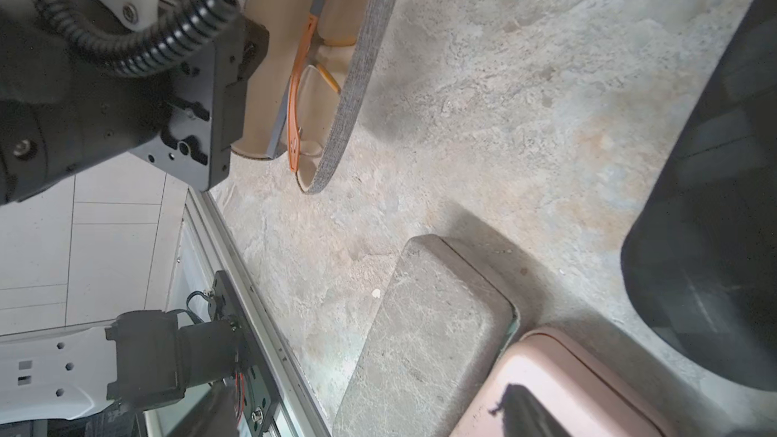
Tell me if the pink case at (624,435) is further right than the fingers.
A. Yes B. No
A
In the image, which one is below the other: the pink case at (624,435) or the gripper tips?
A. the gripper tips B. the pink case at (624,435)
B
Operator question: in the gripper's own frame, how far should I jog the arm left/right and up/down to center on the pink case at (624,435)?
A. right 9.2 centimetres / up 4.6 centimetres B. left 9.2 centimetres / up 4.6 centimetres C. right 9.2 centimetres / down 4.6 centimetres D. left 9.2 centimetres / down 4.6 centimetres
C
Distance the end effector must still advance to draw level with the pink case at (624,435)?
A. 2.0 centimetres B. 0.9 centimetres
A
